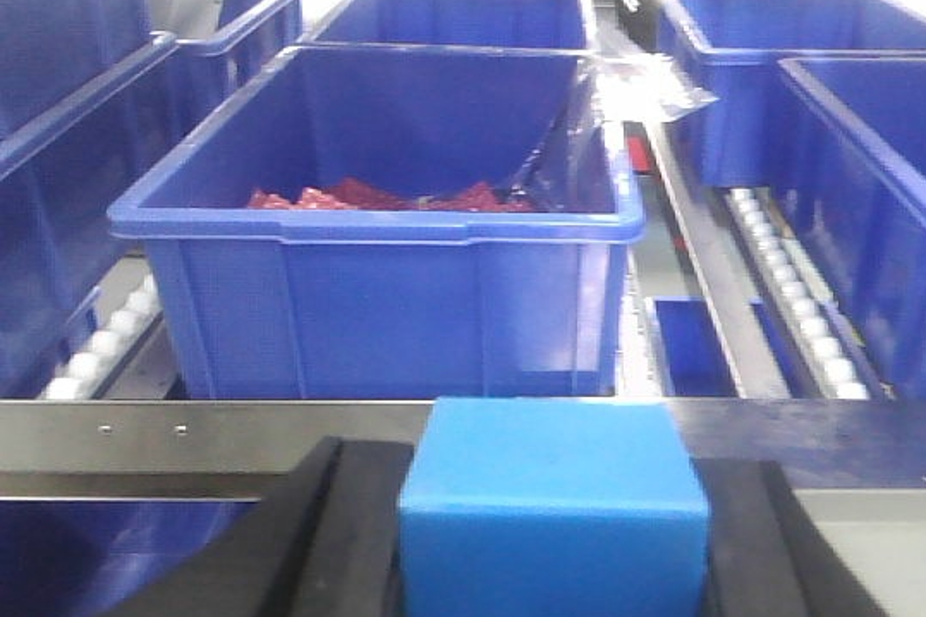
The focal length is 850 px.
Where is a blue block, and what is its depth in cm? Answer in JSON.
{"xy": [555, 518], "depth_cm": 9.4}
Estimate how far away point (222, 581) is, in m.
0.085
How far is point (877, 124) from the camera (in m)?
0.973
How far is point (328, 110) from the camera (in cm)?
97.5
